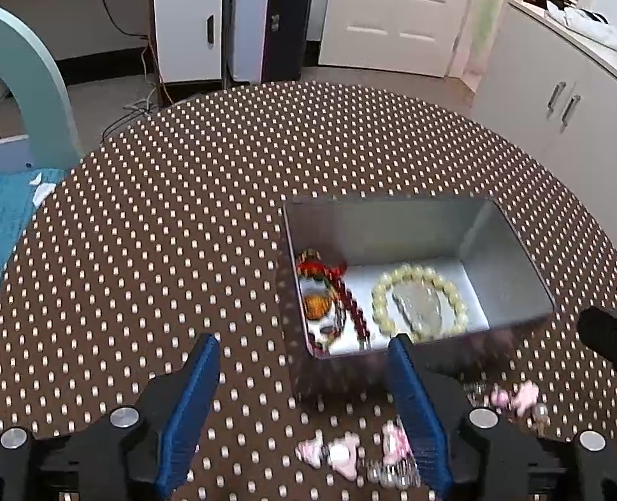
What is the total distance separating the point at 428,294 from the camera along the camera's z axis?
0.857 ft

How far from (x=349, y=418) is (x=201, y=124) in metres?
0.308

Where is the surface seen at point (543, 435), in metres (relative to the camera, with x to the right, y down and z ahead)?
(0.157, 0.123, 0.205)

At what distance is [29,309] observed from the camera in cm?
22.0

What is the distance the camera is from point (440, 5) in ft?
6.022

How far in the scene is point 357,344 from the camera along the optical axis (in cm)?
23.5

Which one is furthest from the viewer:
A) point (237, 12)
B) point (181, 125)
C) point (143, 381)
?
point (237, 12)

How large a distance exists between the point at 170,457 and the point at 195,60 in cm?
162.6

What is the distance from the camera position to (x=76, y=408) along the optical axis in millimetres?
187

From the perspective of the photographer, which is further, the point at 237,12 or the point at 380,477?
the point at 237,12

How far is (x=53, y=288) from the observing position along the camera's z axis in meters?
0.235

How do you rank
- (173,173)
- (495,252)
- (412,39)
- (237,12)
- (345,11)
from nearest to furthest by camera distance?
(495,252) → (173,173) → (237,12) → (345,11) → (412,39)

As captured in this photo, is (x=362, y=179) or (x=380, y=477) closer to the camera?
(x=380, y=477)

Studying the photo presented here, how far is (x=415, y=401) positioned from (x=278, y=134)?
33.0 centimetres

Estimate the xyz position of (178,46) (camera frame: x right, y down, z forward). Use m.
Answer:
(-0.514, -0.807, 1.338)

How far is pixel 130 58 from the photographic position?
5.972ft

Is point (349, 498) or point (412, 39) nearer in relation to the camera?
point (349, 498)

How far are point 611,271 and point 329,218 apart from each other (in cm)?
30.9

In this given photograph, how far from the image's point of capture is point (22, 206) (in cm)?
61.3

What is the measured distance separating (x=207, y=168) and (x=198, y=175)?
0.038 feet

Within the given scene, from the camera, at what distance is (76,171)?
311 millimetres

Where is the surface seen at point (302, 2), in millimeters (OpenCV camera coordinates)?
(-23, -1060, 1440)

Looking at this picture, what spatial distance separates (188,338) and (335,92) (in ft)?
1.125
